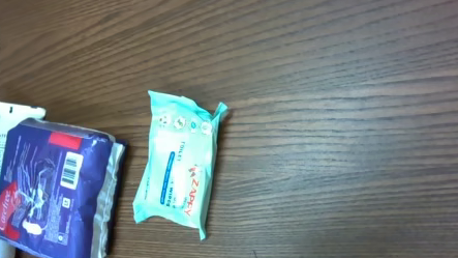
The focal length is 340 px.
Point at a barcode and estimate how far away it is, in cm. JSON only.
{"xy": [73, 159], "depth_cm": 31.2}
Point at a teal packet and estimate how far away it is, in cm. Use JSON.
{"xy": [173, 195], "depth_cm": 30.5}
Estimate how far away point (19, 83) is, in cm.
42.5
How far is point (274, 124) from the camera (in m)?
0.302
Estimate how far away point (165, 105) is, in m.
0.313
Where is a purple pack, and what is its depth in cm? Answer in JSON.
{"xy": [60, 175], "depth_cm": 31.6}
